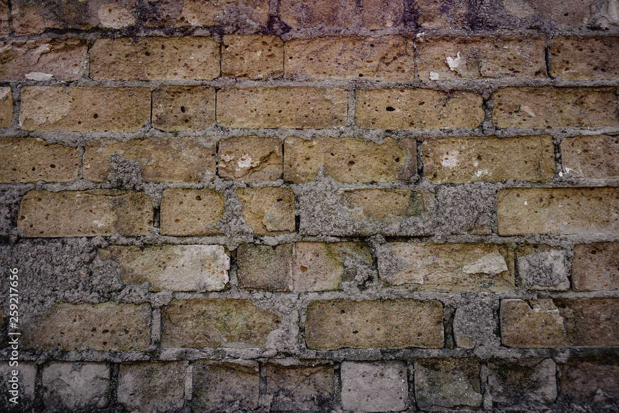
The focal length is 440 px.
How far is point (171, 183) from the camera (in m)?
0.77
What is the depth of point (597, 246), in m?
0.75
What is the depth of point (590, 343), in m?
0.75
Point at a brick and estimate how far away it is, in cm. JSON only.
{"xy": [374, 324], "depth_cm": 75.0}
